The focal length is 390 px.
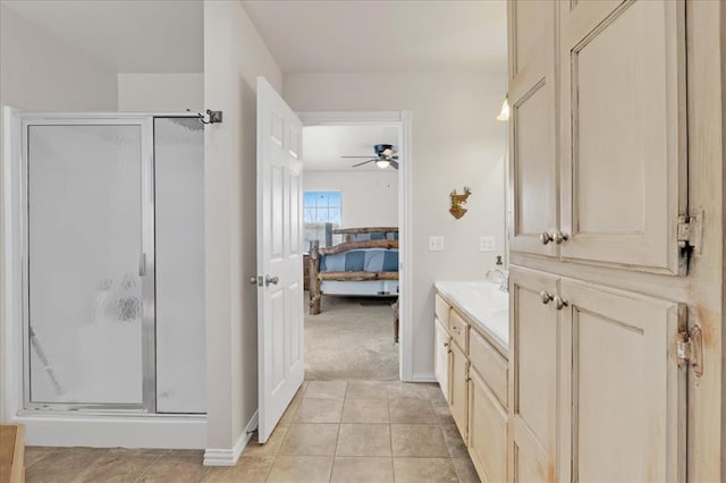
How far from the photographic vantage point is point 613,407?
70 centimetres

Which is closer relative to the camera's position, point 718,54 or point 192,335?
point 718,54

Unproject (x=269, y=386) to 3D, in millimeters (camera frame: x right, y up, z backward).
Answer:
(-539, -834, -2244)

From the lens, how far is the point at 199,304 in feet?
7.47

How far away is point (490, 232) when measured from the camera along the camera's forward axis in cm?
314

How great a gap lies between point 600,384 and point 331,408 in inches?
87.3

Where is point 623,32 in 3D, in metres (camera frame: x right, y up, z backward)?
(0.44, 0.36, -0.66)

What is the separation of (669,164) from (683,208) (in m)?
0.06

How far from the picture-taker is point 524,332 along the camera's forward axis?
3.66ft

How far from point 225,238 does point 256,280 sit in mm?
291

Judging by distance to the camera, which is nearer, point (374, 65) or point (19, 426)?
point (19, 426)

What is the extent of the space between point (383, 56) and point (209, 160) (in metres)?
1.53

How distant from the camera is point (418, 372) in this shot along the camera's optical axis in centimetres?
311

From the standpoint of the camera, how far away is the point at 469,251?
3.14 m

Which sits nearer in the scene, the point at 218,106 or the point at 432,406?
the point at 218,106

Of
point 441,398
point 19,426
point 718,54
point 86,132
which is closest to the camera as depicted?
point 718,54

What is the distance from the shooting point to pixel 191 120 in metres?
2.26

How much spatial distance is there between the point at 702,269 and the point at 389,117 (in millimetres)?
2800

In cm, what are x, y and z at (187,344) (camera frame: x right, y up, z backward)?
(-103, -60, -228)

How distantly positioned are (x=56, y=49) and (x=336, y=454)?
10.3ft

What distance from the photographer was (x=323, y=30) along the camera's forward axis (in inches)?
96.6

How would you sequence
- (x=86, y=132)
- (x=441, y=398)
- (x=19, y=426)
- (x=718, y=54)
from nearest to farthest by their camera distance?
1. (x=718, y=54)
2. (x=19, y=426)
3. (x=86, y=132)
4. (x=441, y=398)

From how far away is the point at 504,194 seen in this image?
3125 millimetres
